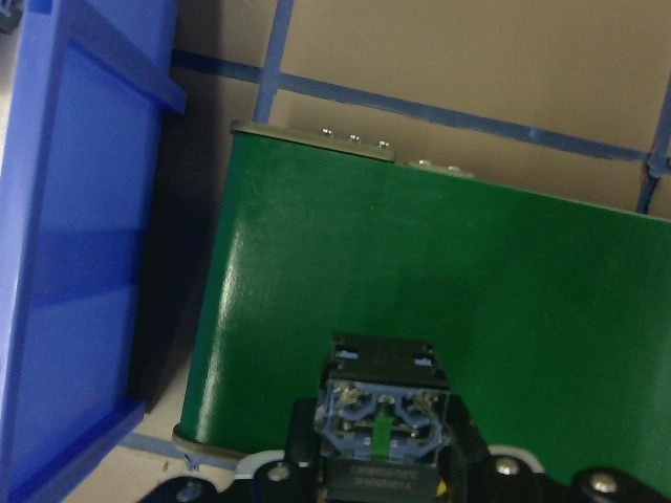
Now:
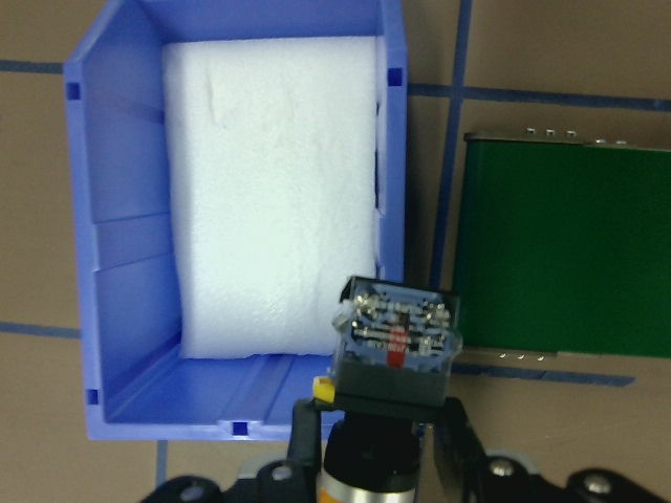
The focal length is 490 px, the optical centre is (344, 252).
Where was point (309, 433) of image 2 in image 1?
on the gripper
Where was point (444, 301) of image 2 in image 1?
moved
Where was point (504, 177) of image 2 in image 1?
[275, 193]
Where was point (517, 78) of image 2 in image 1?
[352, 71]
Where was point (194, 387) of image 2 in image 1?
out of view
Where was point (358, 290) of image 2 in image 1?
moved
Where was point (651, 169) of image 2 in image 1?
[490, 211]
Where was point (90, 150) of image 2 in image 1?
out of view
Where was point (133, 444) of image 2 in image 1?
out of view
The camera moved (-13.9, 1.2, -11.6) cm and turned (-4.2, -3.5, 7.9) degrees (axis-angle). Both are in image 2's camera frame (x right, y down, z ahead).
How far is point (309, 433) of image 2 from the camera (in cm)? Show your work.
In image 1: it moves with the camera, so can't triangulate
Depth ≈ 14.4 cm
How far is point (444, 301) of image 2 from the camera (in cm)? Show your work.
In image 1: it moved, so can't triangulate
Depth ≈ 16.4 cm
